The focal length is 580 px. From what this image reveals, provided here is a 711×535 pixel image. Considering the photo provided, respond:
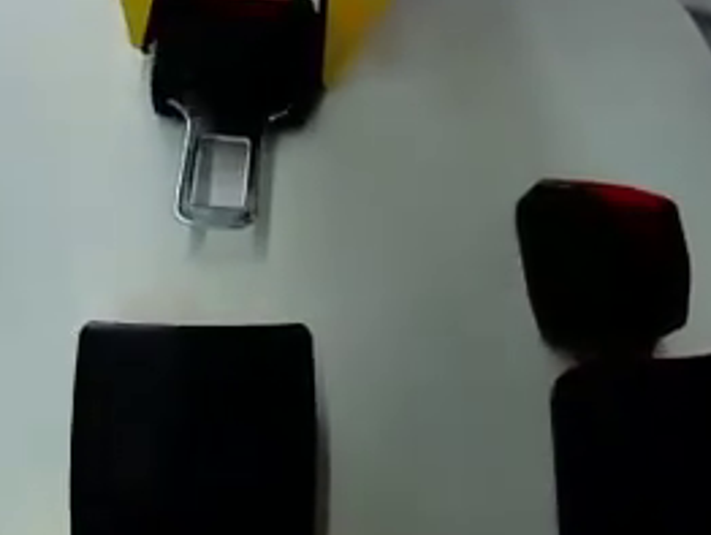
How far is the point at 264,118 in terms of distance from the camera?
16.7 centimetres

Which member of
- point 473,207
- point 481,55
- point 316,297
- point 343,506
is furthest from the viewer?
point 481,55

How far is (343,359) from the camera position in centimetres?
15.0

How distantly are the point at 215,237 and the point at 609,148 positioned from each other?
0.515 ft

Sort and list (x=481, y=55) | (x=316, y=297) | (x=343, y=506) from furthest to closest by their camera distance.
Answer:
(x=481, y=55) > (x=316, y=297) > (x=343, y=506)

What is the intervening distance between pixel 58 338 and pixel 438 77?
156 millimetres

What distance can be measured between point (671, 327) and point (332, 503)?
0.373 ft

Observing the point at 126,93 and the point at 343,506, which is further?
the point at 126,93

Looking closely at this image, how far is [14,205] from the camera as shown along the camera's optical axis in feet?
0.483

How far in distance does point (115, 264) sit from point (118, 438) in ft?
0.212

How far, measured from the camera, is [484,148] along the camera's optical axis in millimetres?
194

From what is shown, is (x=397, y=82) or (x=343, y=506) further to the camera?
(x=397, y=82)

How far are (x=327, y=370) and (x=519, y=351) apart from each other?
58 mm

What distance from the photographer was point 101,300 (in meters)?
0.142

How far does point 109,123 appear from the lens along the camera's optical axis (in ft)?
0.544

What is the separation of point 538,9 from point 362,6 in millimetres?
124

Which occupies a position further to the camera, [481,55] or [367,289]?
[481,55]

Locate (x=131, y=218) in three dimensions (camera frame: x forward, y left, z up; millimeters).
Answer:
(154, 63, 14)

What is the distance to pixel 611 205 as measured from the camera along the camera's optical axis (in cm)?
15.5

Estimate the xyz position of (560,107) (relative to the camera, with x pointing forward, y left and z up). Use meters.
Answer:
(0.214, -0.084, 0.062)

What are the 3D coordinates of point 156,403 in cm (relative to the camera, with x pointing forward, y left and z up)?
(10.0, 3.6, -2.5)

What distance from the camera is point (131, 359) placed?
0.101m

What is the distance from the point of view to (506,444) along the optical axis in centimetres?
15.1
